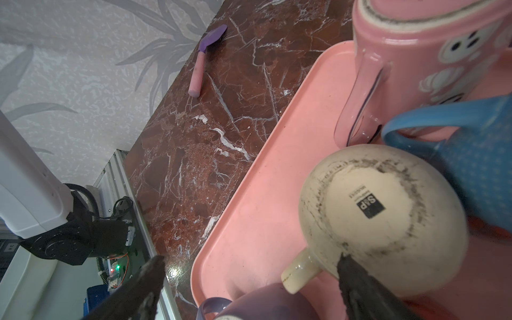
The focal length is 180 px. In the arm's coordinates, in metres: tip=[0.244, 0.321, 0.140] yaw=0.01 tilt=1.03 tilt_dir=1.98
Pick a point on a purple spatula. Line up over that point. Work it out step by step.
Purple spatula: pixel (197, 75)
Spot straight below the gripper: (291, 260)
Offset right in the picture ≈ -0.195 m
Offset up in the picture ≈ 0.346 m
Picture right, in the arm's axes = (cos(yaw), sin(yaw)) = (cos(0.01), sin(0.01)) = (1.000, 0.010)
Picture up, in the arm's axes = (-sin(yaw), cos(yaw)) = (-0.010, 1.000)
Move = offset right × picture right + offset up × picture up = -0.195 × (1.000, 0.010) + 0.346 × (-0.010, 1.000) = (-0.198, 0.344) m
New position = tip + move = (0.244, 0.321) + (-0.198, 0.344) = (0.046, 0.665) m
Length of the move = √((-0.198)² + 0.344²) = 0.397 m
Lined up before moving (within 0.02 m)? 0.397 ≥ 0.02, so no
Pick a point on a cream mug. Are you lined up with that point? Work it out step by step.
Cream mug: pixel (382, 216)
Spot straight below the gripper: (291, 260)
Offset right in the picture ≈ 0.066 m
Offset up in the picture ≈ 0.022 m
Picture right, in the arm's axes = (cos(yaw), sin(yaw)) = (cos(0.01), sin(0.01)) = (1.000, 0.010)
Picture up, in the arm's axes = (-sin(yaw), cos(yaw)) = (-0.010, 1.000)
Move = offset right × picture right + offset up × picture up = 0.066 × (1.000, 0.010) + 0.022 × (-0.010, 1.000) = (0.066, 0.023) m
New position = tip + move = (0.244, 0.321) + (0.066, 0.023) = (0.310, 0.344) m
Length of the move = √(0.066² + 0.023²) = 0.070 m
Lined up (within 0.02 m)? 0.070 ≥ 0.02, so no
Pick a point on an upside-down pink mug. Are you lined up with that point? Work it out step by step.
Upside-down pink mug: pixel (415, 55)
Spot straight below the gripper: (291, 260)
Offset right in the picture ≈ 0.103 m
Offset up in the picture ≈ 0.102 m
Picture right, in the arm's axes = (cos(yaw), sin(yaw)) = (cos(0.01), sin(0.01)) = (1.000, 0.010)
Picture up, in the arm's axes = (-sin(yaw), cos(yaw)) = (-0.010, 1.000)
Move = offset right × picture right + offset up × picture up = 0.103 × (1.000, 0.010) + 0.102 × (-0.010, 1.000) = (0.102, 0.103) m
New position = tip + move = (0.244, 0.321) + (0.102, 0.103) = (0.346, 0.424) m
Length of the move = √(0.102² + 0.103²) = 0.145 m
Lined up (within 0.02 m)? 0.145 ≥ 0.02, so no
